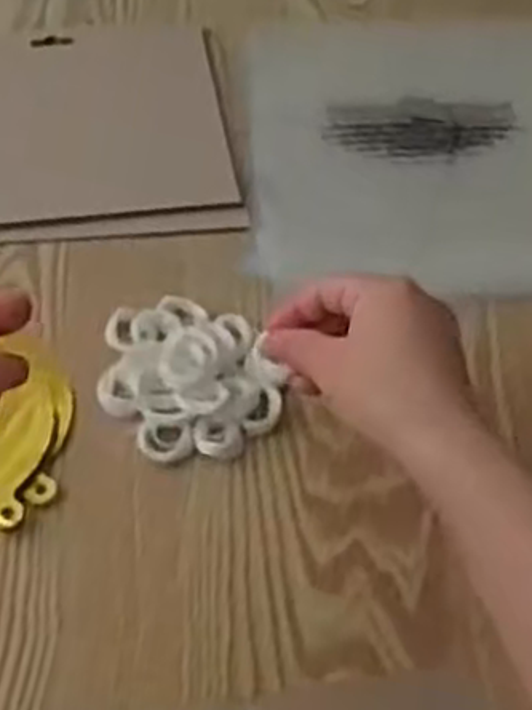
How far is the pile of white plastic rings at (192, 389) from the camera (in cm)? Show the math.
Endpoints: (97, 381), (288, 381)
True size ≈ 9.4 cm
Size in the image = 288 - 97 = 191 px
Focal length ≈ 1140 px
Distance = focal length · true size / size in the image = 1140 · 9.4 / 191 = 56.1 cm
